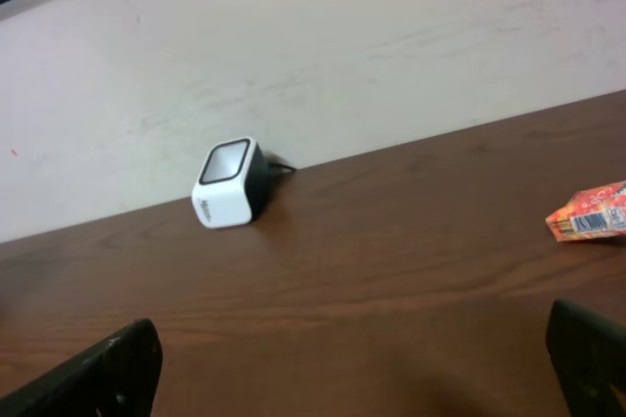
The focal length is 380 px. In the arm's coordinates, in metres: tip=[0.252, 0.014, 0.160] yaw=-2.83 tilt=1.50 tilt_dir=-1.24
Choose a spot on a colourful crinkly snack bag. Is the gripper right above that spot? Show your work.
Colourful crinkly snack bag: at (609, 211)
Where the gripper would land: below the picture
Gap right in the picture ~ 0.172 m
Gap up in the picture ~ 0.182 m
Picture right, in the arm's axes = (cos(yaw), sin(yaw)) = (cos(-2.83), sin(-2.83)) = (-0.952, -0.307)
Picture up, in the arm's axes = (-sin(yaw), cos(yaw)) = (0.307, -0.952)
Move = gap right * picture right + gap up * picture up = 0.172 * (-0.952, -0.307) + 0.182 * (0.307, -0.952) = (-0.108, -0.226) m
New position = tip + move = (0.252, 0.014) + (-0.108, -0.226) = (0.144, -0.212) m
Length of the move = sqrt((-0.108)**2 + (-0.226)**2) = 0.250 m
Lined up (within 0.02 m)? 0.250 >= 0.02, so no
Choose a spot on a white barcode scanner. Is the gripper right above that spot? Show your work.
White barcode scanner: at (231, 190)
Where the gripper would land: below the picture
Gap right in the picture ~ -0.184 m
Gap up in the picture ~ 0.378 m
Picture right, in the arm's axes = (cos(yaw), sin(yaw)) = (cos(-2.83), sin(-2.83)) = (-0.952, -0.307)
Picture up, in the arm's axes = (-sin(yaw), cos(yaw)) = (0.307, -0.952)
Move = gap right * picture right + gap up * picture up = -0.184 * (-0.952, -0.307) + 0.378 * (0.307, -0.952) = (0.291, -0.303) m
New position = tip + move = (0.252, 0.014) + (0.291, -0.303) = (0.543, -0.289) m
Length of the move = sqrt(0.291**2 + (-0.303)**2) = 0.420 m
Lined up (within 0.02 m)? 0.420 >= 0.02, so no
